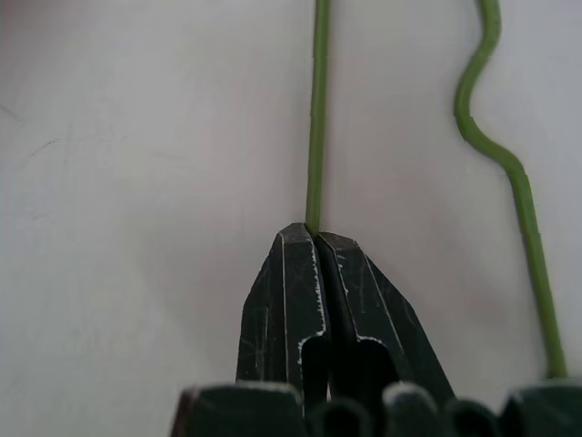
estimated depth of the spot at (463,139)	100 mm.
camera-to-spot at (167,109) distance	105 mm.
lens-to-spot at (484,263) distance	97 mm.
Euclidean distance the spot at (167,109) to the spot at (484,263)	99 mm.
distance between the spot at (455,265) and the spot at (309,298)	53 mm.
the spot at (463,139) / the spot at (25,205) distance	129 mm.
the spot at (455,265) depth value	97 mm.
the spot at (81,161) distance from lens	106 mm.
